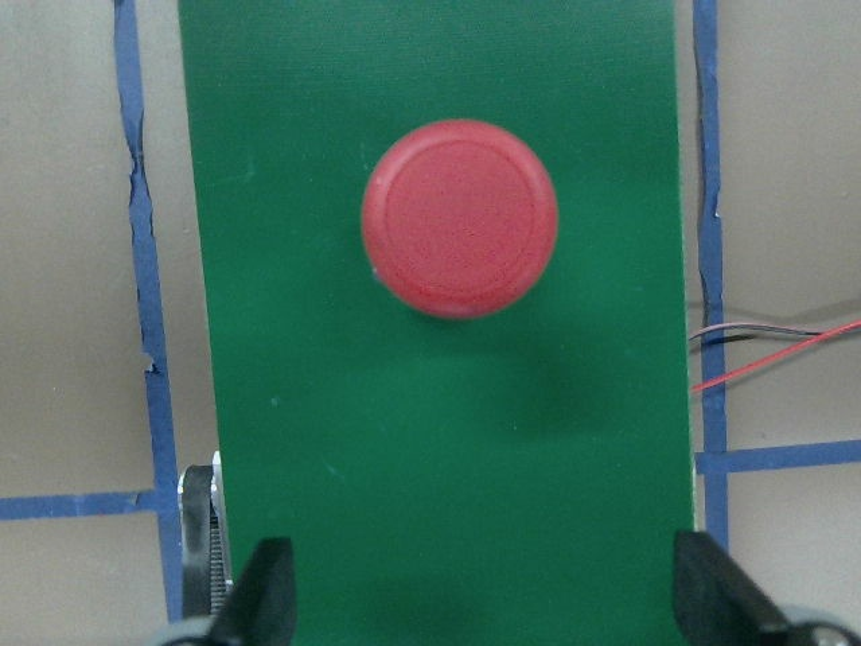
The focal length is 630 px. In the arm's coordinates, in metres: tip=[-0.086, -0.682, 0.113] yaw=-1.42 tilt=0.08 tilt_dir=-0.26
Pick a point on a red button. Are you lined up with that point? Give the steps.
Red button: pixel (459, 209)
Spot straight below the gripper: (467, 500)
Error right in the picture ≈ -0.003 m
Error up in the picture ≈ 0.087 m
Picture right, in the arm's axes = (cos(yaw), sin(yaw)) = (cos(-1.42), sin(-1.42)) = (0.150, -0.989)
Picture up, in the arm's axes = (-sin(yaw), cos(yaw)) = (0.989, 0.150)
Move = error right · picture right + error up · picture up = -0.003 · (0.150, -0.989) + 0.087 · (0.989, 0.150) = (0.086, 0.016) m
Target = tip + move = (-0.086, -0.682) + (0.086, 0.016) = (0.000, -0.666) m
Length of the move = √(0.086² + 0.016²) = 0.087 m
Lined up (within 0.02 m)? 0.087 ≥ 0.02, so no
